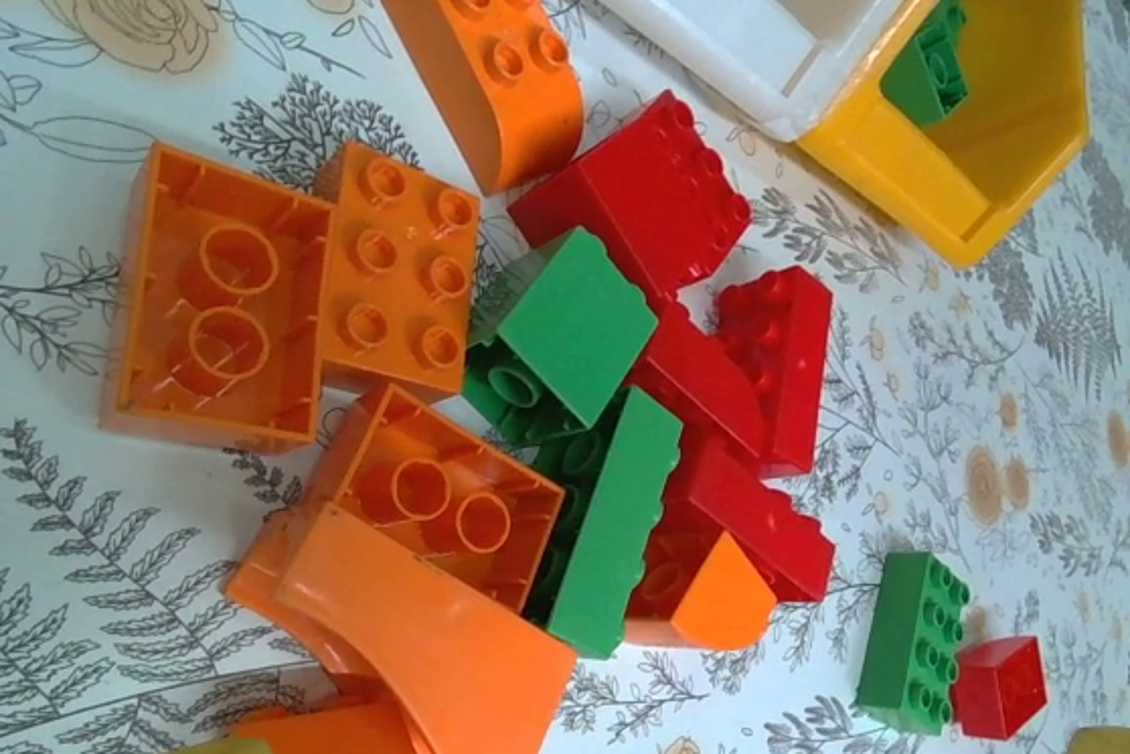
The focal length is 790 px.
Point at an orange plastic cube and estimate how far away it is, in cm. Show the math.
Location: (213, 365)
Endpoints: (204, 443), (242, 176)
Apparent size = sqrt((242 - 204)^2 + (443 - 176)^2) = 270 px
Physical size: about 5.0 cm
Distance = focal length * physical size / apparent size = 790 * 5.0 / 270 = 14.6 cm
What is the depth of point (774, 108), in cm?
24.7
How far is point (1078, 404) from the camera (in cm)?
49.4
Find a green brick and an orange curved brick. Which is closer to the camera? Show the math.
Green brick: at (912, 669), depth: about 29.0 cm
Orange curved brick: at (489, 53), depth: about 18.6 cm
Depths: 18.6 < 29.0
Closer to the camera: orange curved brick
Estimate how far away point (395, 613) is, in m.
0.145
